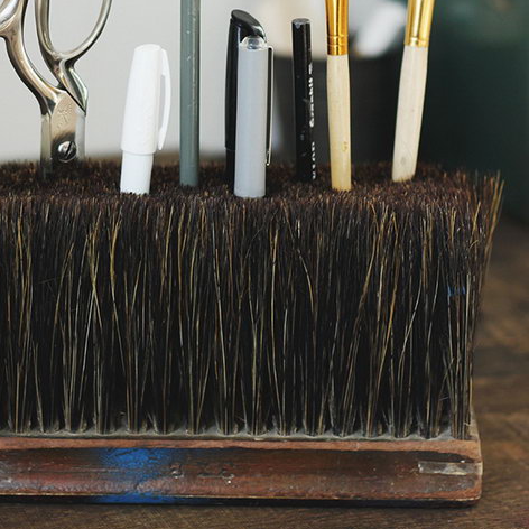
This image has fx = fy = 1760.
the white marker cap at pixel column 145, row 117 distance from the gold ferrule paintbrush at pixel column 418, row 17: 11 cm
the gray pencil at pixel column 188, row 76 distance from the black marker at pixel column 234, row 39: 2 cm
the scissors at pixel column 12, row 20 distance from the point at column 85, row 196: 7 cm
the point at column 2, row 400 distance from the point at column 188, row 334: 7 cm
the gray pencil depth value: 64 cm
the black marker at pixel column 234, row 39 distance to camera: 64 cm
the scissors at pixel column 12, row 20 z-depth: 64 cm
